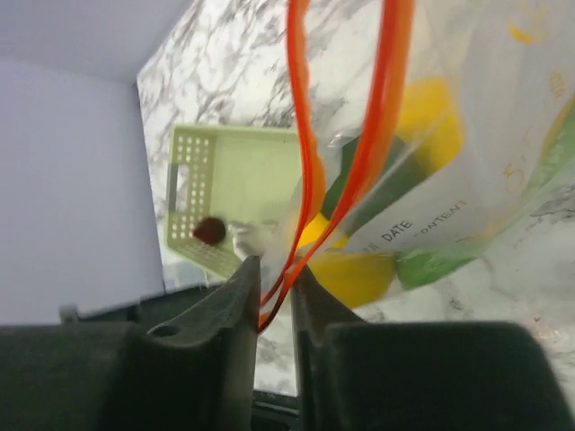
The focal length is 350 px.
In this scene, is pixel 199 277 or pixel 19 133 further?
pixel 19 133

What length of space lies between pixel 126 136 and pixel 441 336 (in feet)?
3.097

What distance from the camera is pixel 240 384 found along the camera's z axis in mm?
86

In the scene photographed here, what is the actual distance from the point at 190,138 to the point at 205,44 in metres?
0.194

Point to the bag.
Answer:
[476,144]

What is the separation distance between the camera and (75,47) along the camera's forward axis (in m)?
0.725

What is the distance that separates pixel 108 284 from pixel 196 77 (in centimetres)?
46.9

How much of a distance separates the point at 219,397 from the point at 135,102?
0.970 metres

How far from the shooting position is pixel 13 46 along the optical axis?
0.687m

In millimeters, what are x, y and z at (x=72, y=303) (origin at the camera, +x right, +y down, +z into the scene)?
(-435, 171, 697)

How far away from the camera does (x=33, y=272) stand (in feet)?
2.184

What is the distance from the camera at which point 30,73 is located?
741mm

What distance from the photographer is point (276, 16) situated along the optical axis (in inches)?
20.23

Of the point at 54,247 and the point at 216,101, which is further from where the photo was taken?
the point at 54,247

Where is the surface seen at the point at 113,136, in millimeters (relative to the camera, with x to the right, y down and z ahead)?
(-420, -192, 834)

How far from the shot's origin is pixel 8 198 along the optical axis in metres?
0.664

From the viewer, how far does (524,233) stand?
311 mm

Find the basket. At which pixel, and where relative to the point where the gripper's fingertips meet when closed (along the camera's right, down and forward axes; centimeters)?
(194, 193), offset (-16.0, -6.1, 46.4)

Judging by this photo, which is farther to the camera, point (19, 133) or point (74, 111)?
point (74, 111)
